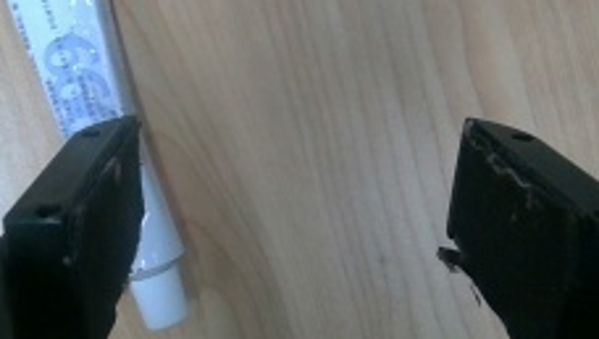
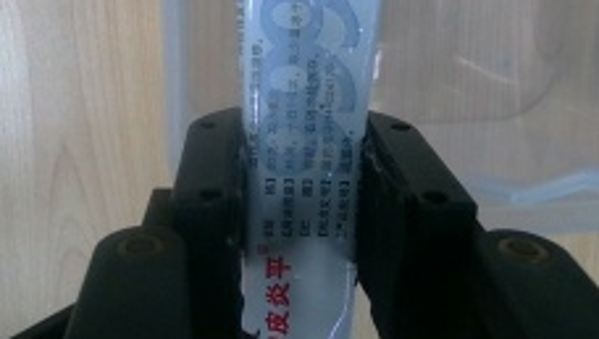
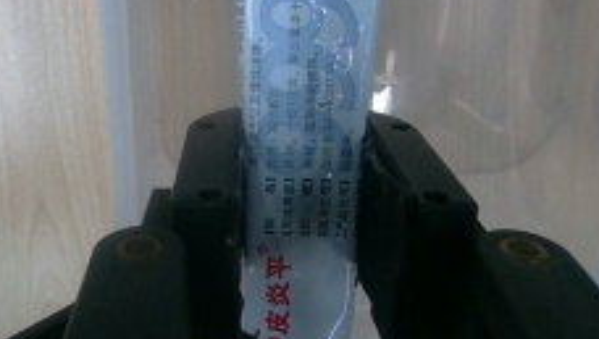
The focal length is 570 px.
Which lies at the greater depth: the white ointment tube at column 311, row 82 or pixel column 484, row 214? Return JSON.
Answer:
{"value": "pixel column 484, row 214"}
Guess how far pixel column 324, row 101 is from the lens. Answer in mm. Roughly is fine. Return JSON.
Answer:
{"value_mm": 87}
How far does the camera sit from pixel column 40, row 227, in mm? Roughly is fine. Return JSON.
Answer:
{"value_mm": 234}
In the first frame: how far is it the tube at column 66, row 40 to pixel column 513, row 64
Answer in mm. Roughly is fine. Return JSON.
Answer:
{"value_mm": 153}
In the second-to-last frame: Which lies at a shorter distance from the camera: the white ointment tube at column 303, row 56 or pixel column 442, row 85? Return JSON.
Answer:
{"value": "white ointment tube at column 303, row 56"}
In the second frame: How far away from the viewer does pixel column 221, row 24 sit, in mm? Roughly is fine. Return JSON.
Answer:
{"value_mm": 233}
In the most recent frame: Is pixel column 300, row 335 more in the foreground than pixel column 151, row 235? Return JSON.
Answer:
{"value": false}
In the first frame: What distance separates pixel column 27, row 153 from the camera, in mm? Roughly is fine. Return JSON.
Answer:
{"value_mm": 166}
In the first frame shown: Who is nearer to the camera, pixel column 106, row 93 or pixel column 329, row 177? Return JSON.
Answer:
{"value": "pixel column 106, row 93"}
